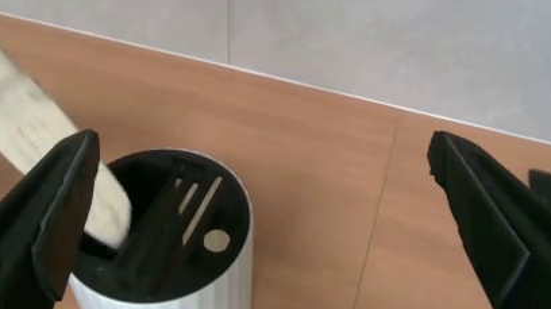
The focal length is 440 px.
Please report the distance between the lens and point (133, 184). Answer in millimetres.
About 344 mm.
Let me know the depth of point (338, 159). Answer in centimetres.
About 64.9 cm.
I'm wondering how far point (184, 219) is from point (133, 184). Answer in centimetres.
About 6.0 cm.
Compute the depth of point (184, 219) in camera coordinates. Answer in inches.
About 12.5 in.
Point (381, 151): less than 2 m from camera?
Yes.
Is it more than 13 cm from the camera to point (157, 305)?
Yes.
